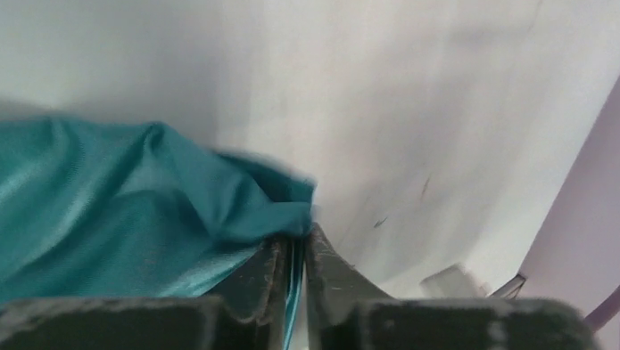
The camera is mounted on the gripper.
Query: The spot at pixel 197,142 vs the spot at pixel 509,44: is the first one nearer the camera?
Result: Yes
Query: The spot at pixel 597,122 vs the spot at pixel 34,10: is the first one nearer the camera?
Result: No
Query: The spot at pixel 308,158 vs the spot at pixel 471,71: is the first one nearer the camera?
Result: Yes
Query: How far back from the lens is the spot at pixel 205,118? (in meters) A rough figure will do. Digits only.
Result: 0.15
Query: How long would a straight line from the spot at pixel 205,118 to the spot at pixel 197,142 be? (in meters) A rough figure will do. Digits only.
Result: 0.01
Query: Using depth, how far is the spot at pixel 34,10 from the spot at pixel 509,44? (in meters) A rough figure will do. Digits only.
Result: 0.27
